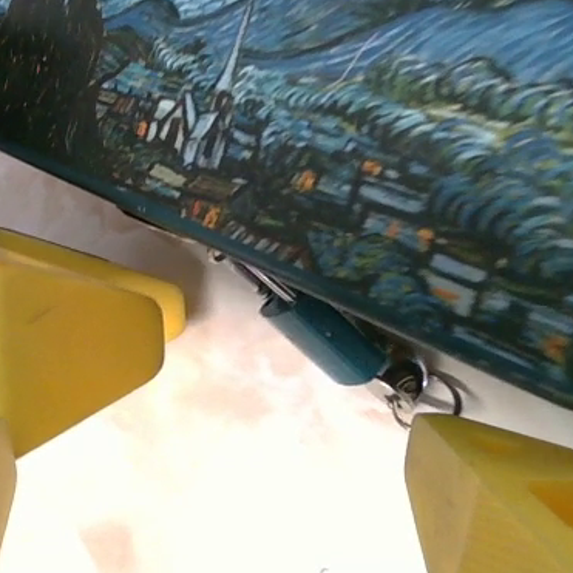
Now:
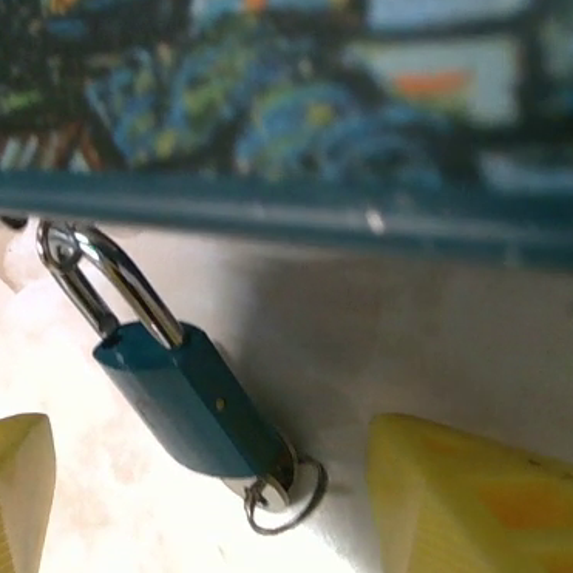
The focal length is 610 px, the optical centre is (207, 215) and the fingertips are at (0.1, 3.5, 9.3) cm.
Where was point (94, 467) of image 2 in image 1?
[252, 369]
